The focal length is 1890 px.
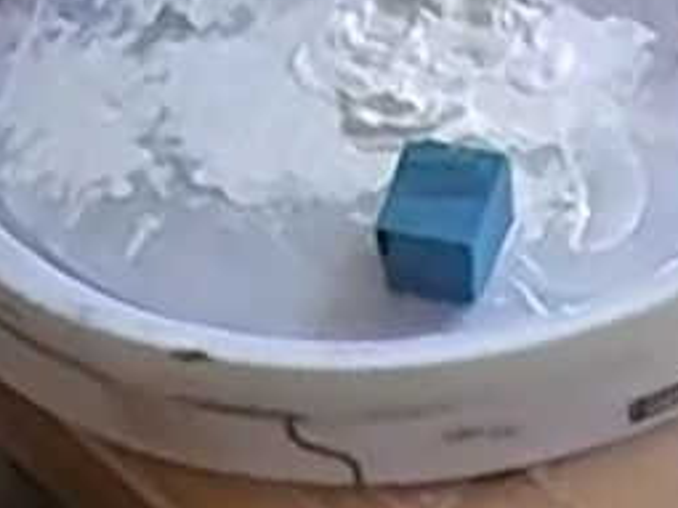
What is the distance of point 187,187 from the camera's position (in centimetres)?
51.5

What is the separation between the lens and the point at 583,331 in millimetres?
447

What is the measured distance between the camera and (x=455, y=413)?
451 millimetres

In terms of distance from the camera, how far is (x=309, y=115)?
0.528 m

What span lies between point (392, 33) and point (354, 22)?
0.54 inches

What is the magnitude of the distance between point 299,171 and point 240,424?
3.22 inches

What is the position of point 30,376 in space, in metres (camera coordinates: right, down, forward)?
(-0.079, 0.031, 0.490)

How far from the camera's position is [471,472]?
46.0 cm

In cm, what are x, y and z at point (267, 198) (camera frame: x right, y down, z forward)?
(-1.9, -1.5, 50.8)

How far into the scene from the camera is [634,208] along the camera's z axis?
0.494 meters

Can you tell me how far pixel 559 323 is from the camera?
45.1cm

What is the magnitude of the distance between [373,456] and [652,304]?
0.076 meters

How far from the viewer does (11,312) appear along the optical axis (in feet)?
1.572

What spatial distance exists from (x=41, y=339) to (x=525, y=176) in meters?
0.134

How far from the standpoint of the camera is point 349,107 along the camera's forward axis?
0.528 metres

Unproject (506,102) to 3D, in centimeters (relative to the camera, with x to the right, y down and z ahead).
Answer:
(4.7, -4.3, 52.9)
